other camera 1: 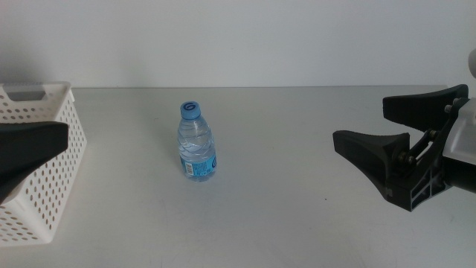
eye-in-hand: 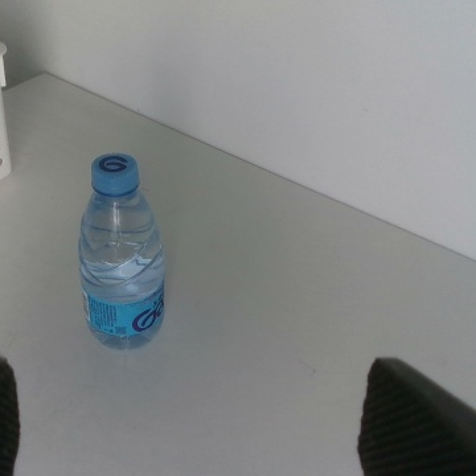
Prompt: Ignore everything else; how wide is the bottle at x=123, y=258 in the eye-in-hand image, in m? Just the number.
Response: 0.065

